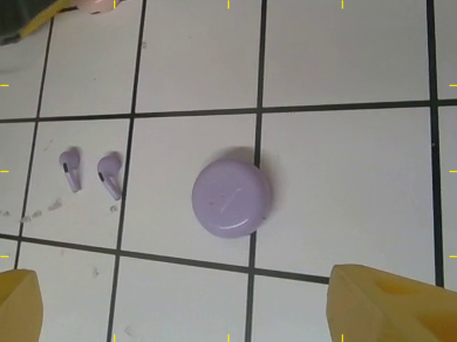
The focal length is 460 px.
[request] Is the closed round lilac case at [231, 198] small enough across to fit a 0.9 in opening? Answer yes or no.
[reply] No
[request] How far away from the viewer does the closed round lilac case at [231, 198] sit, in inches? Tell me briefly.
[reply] 10.9 in from the camera.
